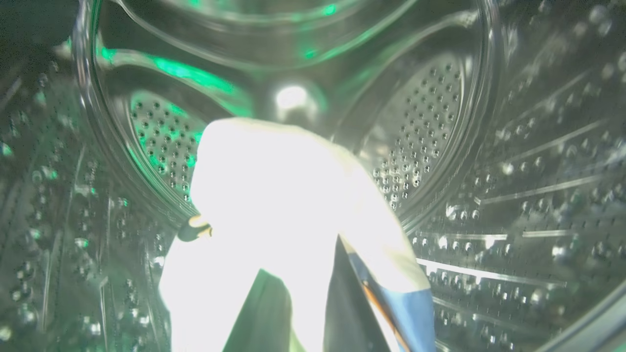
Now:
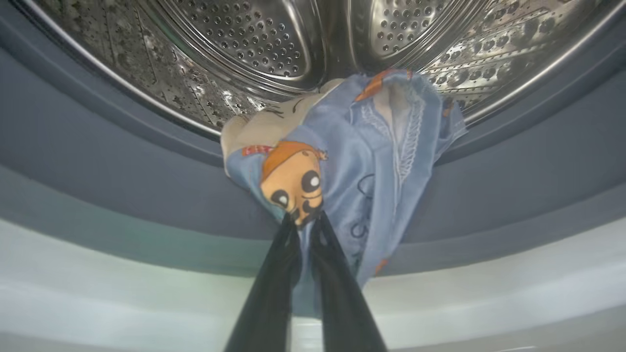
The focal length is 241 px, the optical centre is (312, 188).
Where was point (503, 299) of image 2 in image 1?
out of view
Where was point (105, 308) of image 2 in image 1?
out of view
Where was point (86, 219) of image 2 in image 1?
out of view
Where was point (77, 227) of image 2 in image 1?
out of view
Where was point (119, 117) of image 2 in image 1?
out of view
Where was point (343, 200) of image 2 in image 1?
out of view
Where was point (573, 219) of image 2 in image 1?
out of view
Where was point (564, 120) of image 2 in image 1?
out of view
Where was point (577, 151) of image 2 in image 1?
out of view
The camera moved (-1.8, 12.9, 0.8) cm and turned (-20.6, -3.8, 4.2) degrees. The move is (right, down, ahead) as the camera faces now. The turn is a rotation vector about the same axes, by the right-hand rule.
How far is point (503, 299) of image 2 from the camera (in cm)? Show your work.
In image 1: out of view, so can't triangulate
Estimated depth ≈ 15.1 cm
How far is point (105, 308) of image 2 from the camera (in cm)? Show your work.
In image 1: out of view, so can't triangulate
Estimated depth ≈ 12.9 cm
